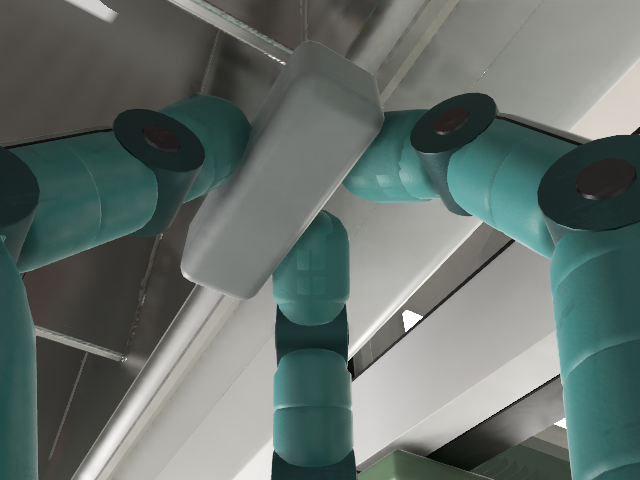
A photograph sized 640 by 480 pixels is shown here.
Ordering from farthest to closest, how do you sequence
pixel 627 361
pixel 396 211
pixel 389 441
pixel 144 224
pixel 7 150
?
1. pixel 389 441
2. pixel 396 211
3. pixel 144 224
4. pixel 7 150
5. pixel 627 361

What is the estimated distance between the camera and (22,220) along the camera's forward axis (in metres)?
0.077

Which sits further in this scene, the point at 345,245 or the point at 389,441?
the point at 389,441

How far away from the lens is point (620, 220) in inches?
2.94

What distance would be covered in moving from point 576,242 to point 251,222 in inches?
2.74

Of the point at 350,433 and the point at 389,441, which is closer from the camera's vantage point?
the point at 350,433

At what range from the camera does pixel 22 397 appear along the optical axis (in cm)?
6.3

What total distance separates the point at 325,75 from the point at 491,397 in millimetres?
331

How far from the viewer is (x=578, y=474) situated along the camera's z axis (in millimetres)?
61

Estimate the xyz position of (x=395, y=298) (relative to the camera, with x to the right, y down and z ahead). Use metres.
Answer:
(0.024, 0.019, 0.190)

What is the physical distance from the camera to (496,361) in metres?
0.373

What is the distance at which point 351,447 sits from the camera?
134 mm

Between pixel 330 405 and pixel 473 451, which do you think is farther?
pixel 473 451

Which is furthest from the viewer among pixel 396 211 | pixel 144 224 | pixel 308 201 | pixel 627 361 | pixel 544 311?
pixel 544 311

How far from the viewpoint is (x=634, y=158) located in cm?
8.0

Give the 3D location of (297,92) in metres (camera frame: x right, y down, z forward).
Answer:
(-0.004, -0.027, 0.110)

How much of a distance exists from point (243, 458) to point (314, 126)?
7.04 inches

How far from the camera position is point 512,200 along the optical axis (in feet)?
0.300

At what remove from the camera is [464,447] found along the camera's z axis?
1.451ft

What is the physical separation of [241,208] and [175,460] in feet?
0.532

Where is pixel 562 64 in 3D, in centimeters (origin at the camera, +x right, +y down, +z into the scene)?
(5.7, -4.1, 14.0)

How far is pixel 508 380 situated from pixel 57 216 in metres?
0.344
